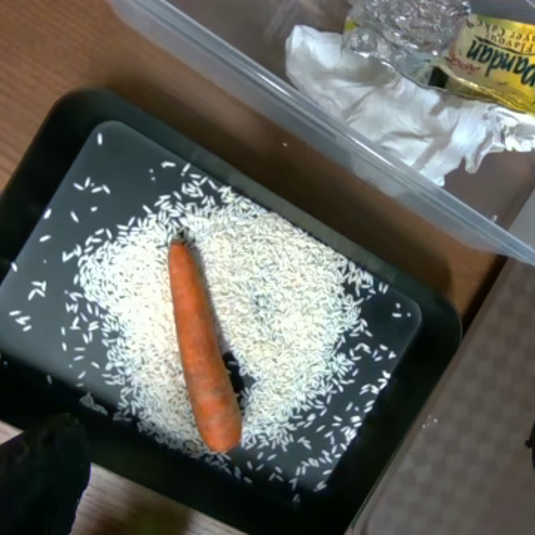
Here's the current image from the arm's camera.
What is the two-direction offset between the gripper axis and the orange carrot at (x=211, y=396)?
You'd move 5.7cm to the left and 12.6cm down.
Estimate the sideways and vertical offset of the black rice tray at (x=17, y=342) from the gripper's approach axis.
Move 17.8cm to the left and 10.0cm down.
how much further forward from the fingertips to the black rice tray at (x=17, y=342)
The black rice tray at (x=17, y=342) is 17.5cm ahead.
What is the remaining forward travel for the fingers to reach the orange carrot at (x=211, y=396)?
15.7cm more.
